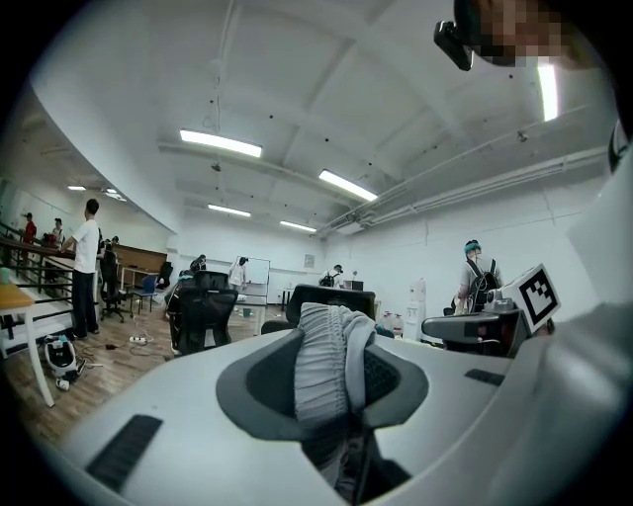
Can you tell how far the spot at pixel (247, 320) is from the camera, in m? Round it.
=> Around 3.43 meters
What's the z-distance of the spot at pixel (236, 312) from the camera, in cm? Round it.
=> Around 391 centimeters
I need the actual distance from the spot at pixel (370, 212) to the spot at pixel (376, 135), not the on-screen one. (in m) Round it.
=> Around 1.92 meters
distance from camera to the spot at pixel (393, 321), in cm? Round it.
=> Around 301 centimeters
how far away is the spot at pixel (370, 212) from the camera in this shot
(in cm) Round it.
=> Around 374 centimeters
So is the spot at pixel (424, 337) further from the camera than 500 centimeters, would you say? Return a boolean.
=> False
